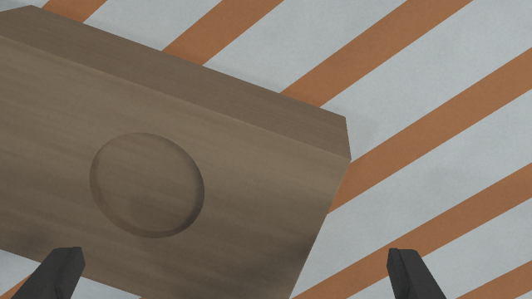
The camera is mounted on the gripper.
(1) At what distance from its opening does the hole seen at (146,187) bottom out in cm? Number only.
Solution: 0.5
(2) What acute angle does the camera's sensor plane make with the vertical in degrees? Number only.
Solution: 67
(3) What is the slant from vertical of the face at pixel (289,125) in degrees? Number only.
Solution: 0
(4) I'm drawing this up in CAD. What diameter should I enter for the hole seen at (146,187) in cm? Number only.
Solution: 3.9
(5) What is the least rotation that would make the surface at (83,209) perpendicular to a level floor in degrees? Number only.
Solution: 90
